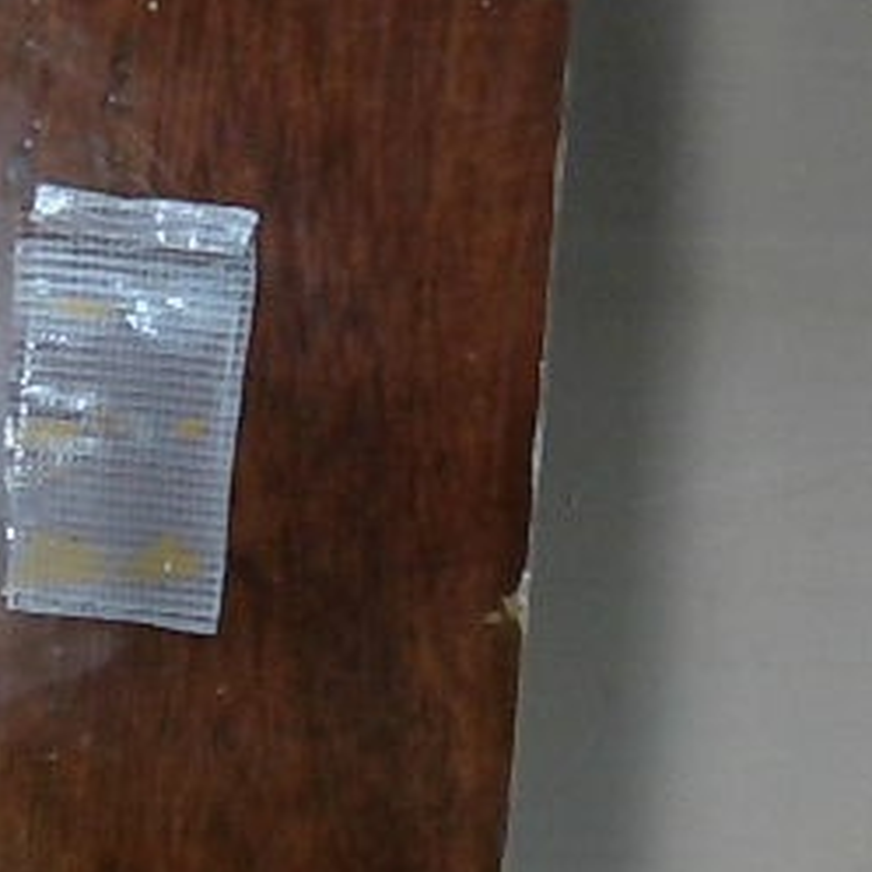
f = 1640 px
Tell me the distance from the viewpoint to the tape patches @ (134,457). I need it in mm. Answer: 232 mm
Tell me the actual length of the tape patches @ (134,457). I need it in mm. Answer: 59 mm
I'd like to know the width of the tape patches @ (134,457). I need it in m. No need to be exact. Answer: 0.03 m
